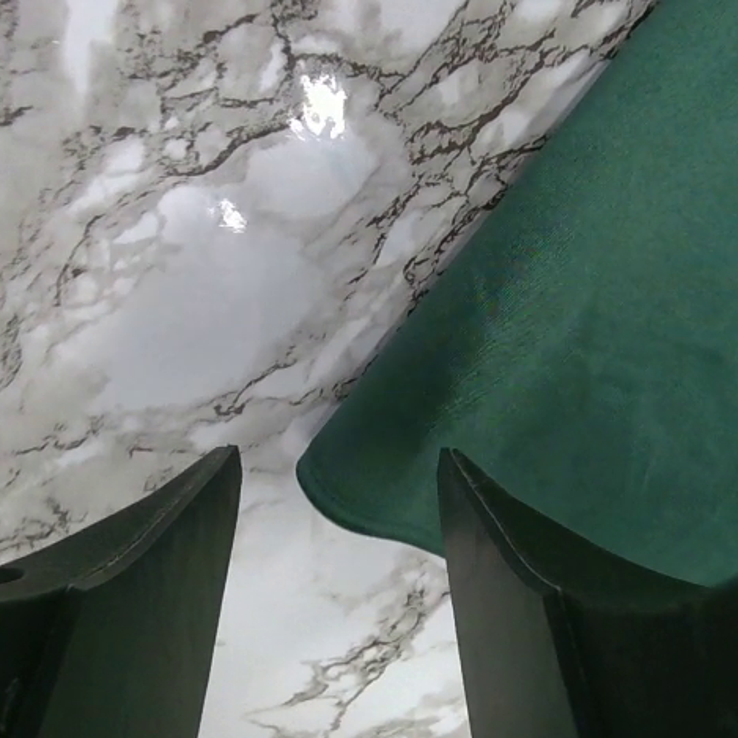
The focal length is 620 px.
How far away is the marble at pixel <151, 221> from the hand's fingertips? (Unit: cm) 8.0 cm
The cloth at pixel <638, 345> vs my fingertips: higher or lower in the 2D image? Higher
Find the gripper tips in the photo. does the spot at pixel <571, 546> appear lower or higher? Lower
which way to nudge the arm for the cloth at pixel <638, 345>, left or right Right
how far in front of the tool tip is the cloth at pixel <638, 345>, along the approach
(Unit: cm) 3.7 cm
